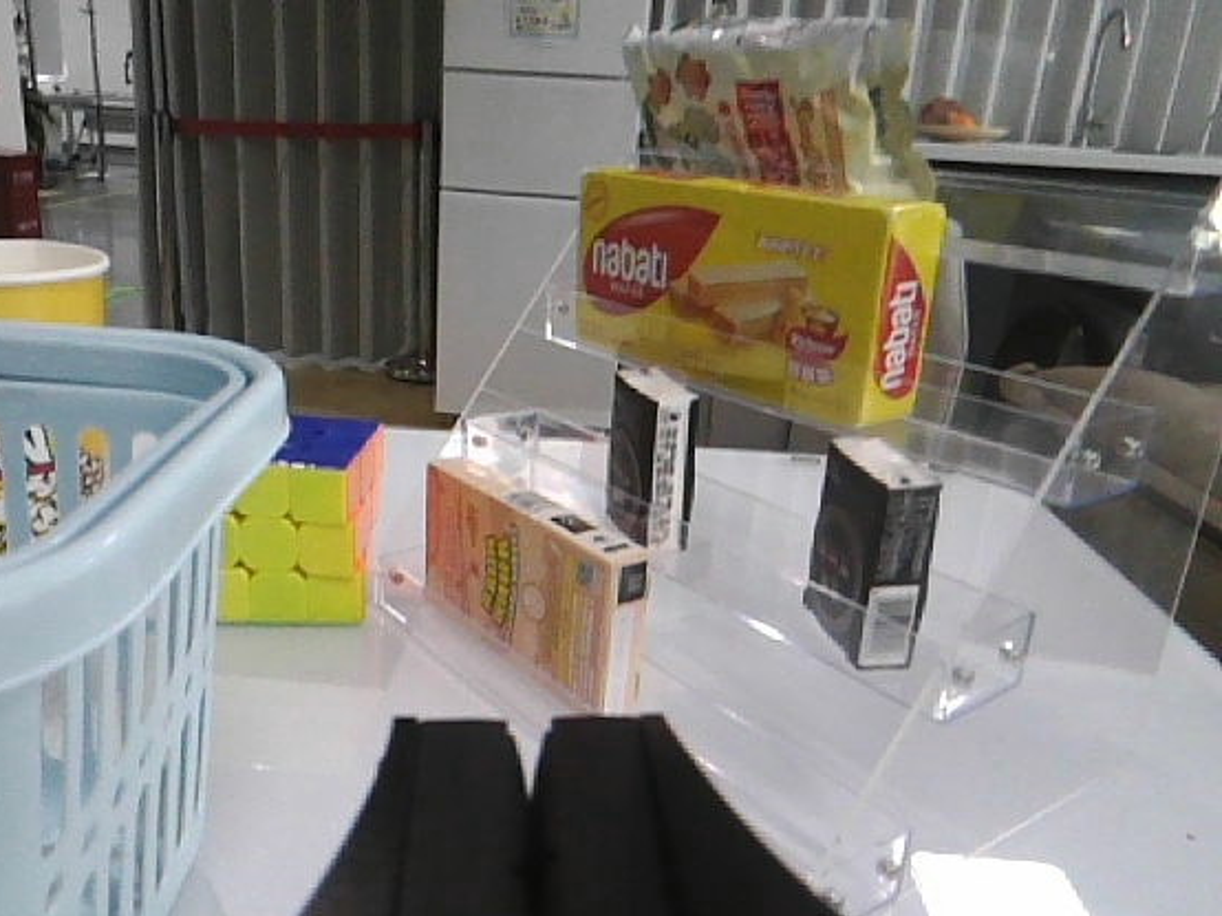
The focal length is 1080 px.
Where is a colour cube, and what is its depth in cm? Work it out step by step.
Position in the image: (298, 535)
Edge pixels: (292, 622), (310, 416)
Size in pixels = sqrt((310 - 292)**2 + (622 - 416)**2) = 207 px
Actual size ~ 11.7 cm
Depth = focal length * actual size / size in pixels = 1080 * 11.7 / 207 = 61.0 cm
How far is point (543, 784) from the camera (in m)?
0.104
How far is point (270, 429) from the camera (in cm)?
32.5
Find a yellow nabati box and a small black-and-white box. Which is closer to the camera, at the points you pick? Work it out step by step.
Yellow nabati box: pixel (784, 296), depth ~ 48.0 cm
Small black-and-white box: pixel (872, 550), depth ~ 39.7 cm
Comparison: 39.7 < 48.0
Answer: small black-and-white box
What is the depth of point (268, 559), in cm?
56.8
